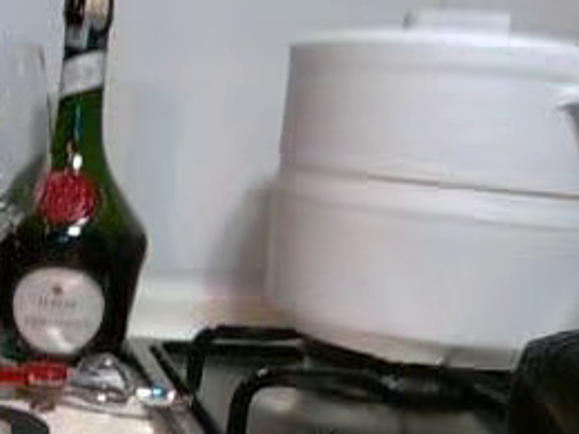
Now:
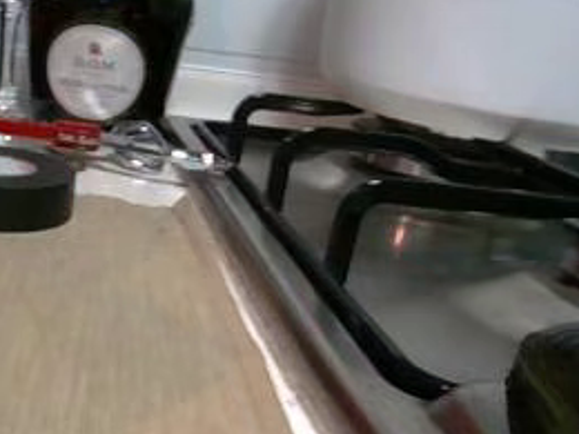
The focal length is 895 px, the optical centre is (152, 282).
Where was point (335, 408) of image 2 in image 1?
out of view
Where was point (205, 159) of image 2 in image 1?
[168, 395]
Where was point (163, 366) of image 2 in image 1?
out of view
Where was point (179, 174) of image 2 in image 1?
[143, 408]
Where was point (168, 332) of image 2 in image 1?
out of view
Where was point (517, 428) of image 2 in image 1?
on the gripper
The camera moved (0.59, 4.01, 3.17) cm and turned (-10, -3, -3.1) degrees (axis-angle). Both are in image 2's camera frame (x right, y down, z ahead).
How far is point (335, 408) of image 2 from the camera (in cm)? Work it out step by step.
Match in image 1: out of view, so can't triangulate
Depth ≈ 23.5 cm
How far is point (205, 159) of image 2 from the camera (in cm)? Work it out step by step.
Match in image 1: (168, 395)
Lens distortion: small
Corrected for the turn = (168, 395) rotated by (10, 3, 3.1) degrees = (213, 240)
Shift in y = 240 − 159 = 81 px
Pixels from centre = 240 − 282 = -42 px
Depth = (focal length × move down − pixels from centre × move ahead) ÷ shift = (895 × 4.01 − (-42) × 3.17) ÷ 81 = (3588.95 − (-133.14)) ÷ 81 = 3722.09 ÷ 81 = 46.0 cm
